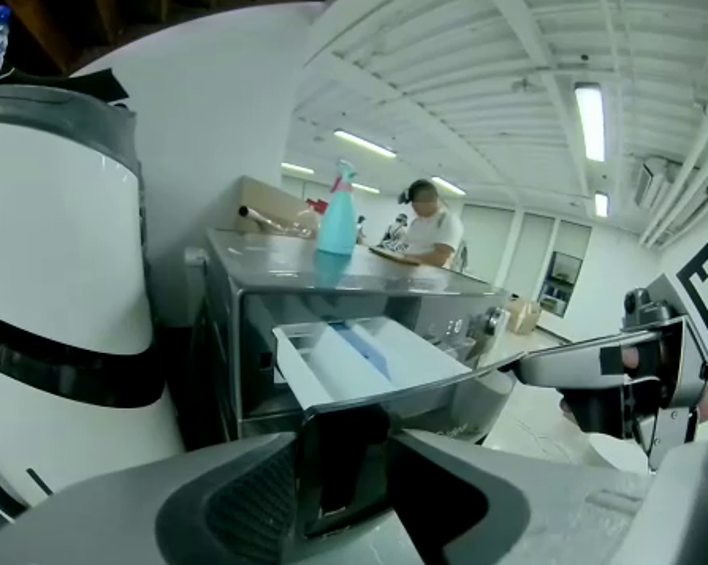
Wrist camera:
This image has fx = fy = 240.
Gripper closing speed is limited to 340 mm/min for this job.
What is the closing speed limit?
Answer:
340 mm/min
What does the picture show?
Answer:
A gripper is in front of a grey machine with its white drawer pulled open and a spray bottle on top, while a person stands in the bright room behind.
Depth reading at the spot at pixel column 295, row 136? Report lengths in m. Answer in JSON.
Answer:
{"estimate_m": 4.36}
the drawer at column 355, row 360 vs the spot at pixel column 559, row 369, which is further away
Answer in JSON.
Answer:
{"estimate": "drawer at column 355, row 360"}
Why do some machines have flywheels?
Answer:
A flywheel stores rotational energy and helps keep a machine's speed steady.
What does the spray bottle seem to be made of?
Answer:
Plastic
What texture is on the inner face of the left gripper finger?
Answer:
A fine, bumpy grid-like texture
